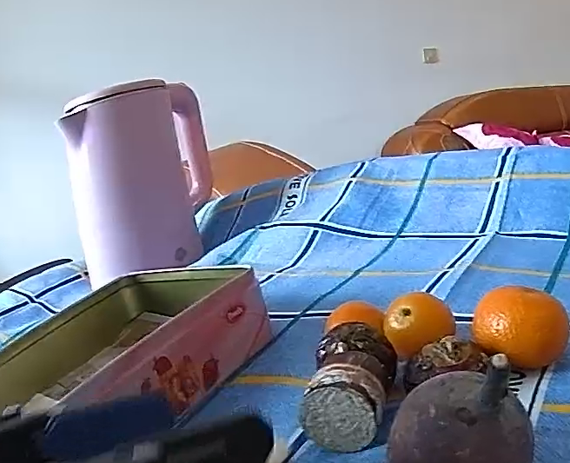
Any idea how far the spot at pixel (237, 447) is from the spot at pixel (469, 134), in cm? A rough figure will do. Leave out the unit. 251
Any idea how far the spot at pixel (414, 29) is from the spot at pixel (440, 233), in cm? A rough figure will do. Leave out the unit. 259
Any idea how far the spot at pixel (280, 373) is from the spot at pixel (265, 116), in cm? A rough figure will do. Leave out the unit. 236
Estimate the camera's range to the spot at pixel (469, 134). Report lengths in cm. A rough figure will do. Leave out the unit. 243
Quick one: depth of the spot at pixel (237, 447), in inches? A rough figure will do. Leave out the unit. 6
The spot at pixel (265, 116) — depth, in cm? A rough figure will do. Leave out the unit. 255
